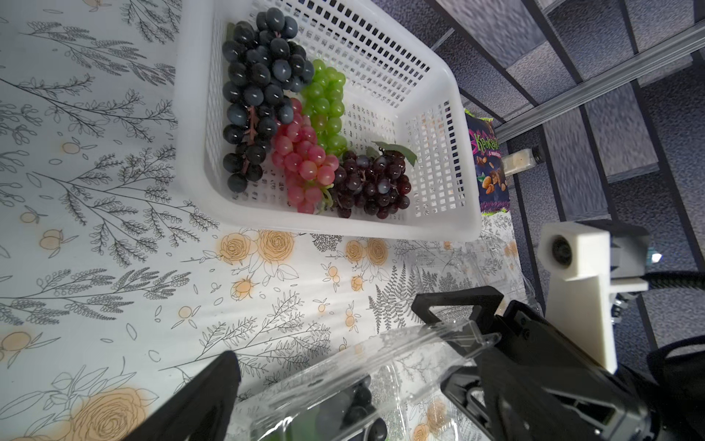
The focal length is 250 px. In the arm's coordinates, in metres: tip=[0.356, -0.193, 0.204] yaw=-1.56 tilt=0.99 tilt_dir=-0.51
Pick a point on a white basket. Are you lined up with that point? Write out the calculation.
White basket: at (402, 98)
Where the gripper would land if lowered straight down: (238, 332)
Error right in the picture ≈ 0.198 m
Error up in the picture ≈ 0.334 m
Picture right, in the arm's axes = (cos(yaw), sin(yaw)) = (cos(-1.56), sin(-1.56)) = (0.011, -1.000)
Picture up, in the arm's axes = (-sin(yaw), cos(yaw)) = (1.000, 0.011)
Move = error right · picture right + error up · picture up = 0.198 · (0.011, -1.000) + 0.334 · (1.000, 0.011) = (0.336, -0.194) m
Target = tip + move = (0.356, -0.193) + (0.336, -0.194) = (0.692, -0.387) m
Length of the move = √(0.336² + (-0.194)²) = 0.388 m
Lined up (within 0.02 m)? 0.388 ≥ 0.02, so no
